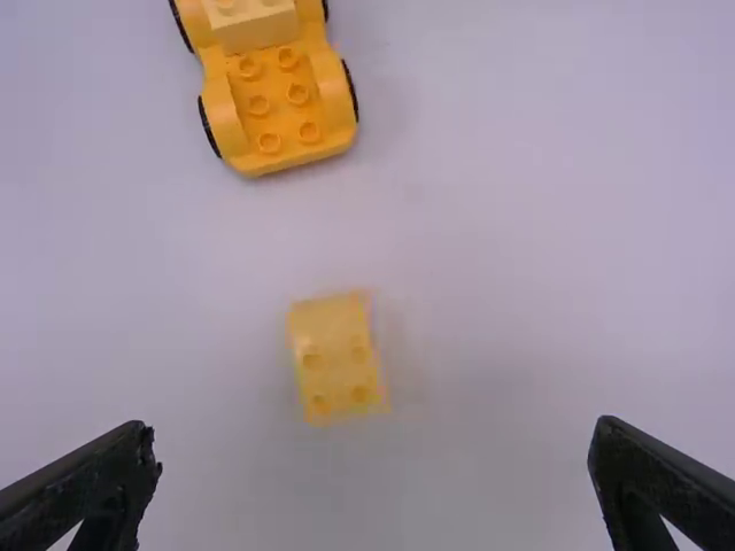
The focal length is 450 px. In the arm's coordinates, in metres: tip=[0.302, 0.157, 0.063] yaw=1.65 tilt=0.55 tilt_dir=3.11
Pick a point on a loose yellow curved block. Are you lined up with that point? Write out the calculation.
Loose yellow curved block: pixel (335, 357)
Spot straight below the gripper: (359, 392)
Offset right in the image ≈ -0.009 m
Offset up in the image ≈ 0.014 m
Image right, in the arm's axes = (cos(yaw), sin(yaw)) = (cos(1.65), sin(1.65)) = (-0.079, 0.997)
Image up, in the arm's axes = (-sin(yaw), cos(yaw)) = (-0.997, -0.079)
Move = offset right × image right + offset up × image up = -0.009 × (-0.079, 0.997) + 0.014 × (-0.997, -0.079) = (-0.013, -0.010) m
New position = tip + move = (0.302, 0.157) + (-0.013, -0.010) = (0.289, 0.147) m
Distance to move = √((-0.013)² + (-0.010)²) = 0.016 m
Lined up (within 0.02 m)? 0.016 < 0.02, so yes
